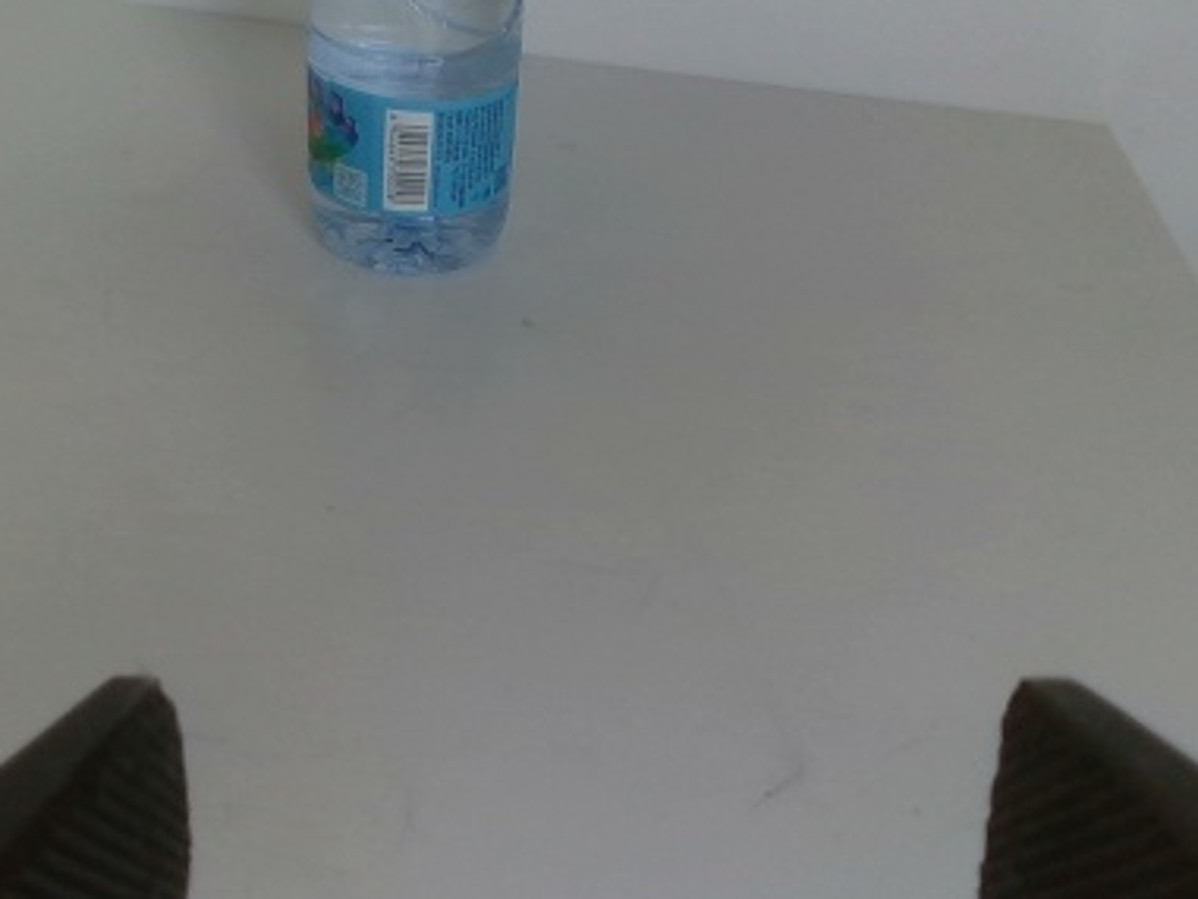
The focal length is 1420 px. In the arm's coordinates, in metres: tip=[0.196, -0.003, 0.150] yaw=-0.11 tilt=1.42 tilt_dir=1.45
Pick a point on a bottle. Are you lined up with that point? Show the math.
Bottle: at (413, 51)
Spot straight below the gripper: below the picture
Offset right in the picture ≈ -0.034 m
Offset up in the picture ≈ 0.310 m
Picture right, in the arm's axes = (cos(yaw), sin(yaw)) = (cos(-0.11), sin(-0.11)) = (0.994, -0.110)
Picture up, in the arm's axes = (-sin(yaw), cos(yaw)) = (0.110, 0.994)
Move = offset right * picture right + offset up * picture up = -0.034 * (0.994, -0.110) + 0.310 * (0.110, 0.994) = (0.000, 0.312) m
New position = tip + move = (0.196, -0.003) + (0.000, 0.312) = (0.196, 0.309) m
Length of the move = sqrt(0.000^2 + 0.312^2) = 0.312 m
Lined up (within 0.02 m)? 0.312 >= 0.02, so no
